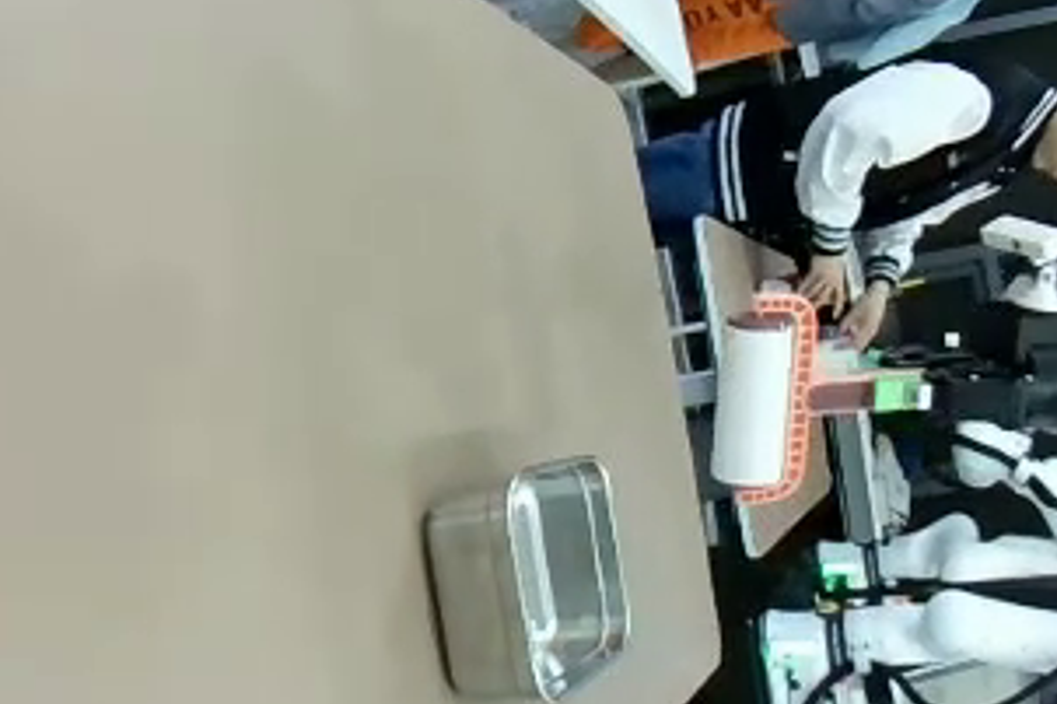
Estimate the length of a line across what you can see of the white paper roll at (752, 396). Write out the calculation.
Real size ≈ 10.1 cm
Endpoints: (748, 488), (756, 328)
Size in the image = √((756 - 748)² + (488 - 328)²) = 160 px
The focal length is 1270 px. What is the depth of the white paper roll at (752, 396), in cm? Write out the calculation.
Distance = focal length × real size / size in the image = 1270 × 10.1 / 160 = 80.2 cm
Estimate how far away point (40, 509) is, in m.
0.419
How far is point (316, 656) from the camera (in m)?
0.560
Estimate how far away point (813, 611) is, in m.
2.262
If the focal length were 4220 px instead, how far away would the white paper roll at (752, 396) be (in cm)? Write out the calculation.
Distance = focal length × real size / size in the image = 4220 × 10.1 / 160 = 266.4 cm
